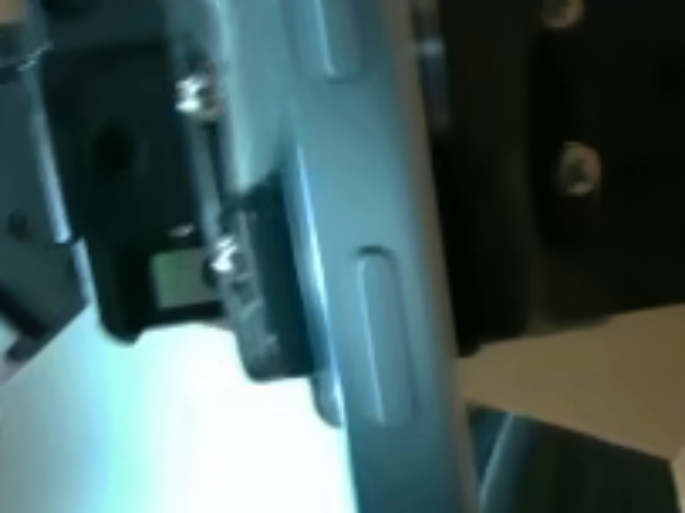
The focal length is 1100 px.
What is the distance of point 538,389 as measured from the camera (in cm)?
88.8

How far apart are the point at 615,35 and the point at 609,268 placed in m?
0.034

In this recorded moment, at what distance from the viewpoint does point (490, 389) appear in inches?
35.36

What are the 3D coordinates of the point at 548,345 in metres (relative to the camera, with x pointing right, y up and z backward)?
(0.167, -0.072, -0.871)

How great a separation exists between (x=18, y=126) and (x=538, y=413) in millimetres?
716

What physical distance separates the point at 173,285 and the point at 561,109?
65 mm

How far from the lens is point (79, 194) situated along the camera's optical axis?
17.1 centimetres

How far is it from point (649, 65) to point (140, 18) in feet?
0.236

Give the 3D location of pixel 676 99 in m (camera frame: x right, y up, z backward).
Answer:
(0.050, 0.023, -0.156)

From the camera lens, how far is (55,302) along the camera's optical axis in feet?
0.823

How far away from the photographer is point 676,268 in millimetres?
156

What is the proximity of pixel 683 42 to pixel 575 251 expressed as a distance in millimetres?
38

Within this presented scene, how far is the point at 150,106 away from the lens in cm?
16.5

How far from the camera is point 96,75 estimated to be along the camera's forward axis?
16.3cm

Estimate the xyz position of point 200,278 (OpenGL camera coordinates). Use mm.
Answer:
(-20, -3, -173)

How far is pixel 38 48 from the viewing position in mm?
162

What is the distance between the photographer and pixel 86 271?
177 mm
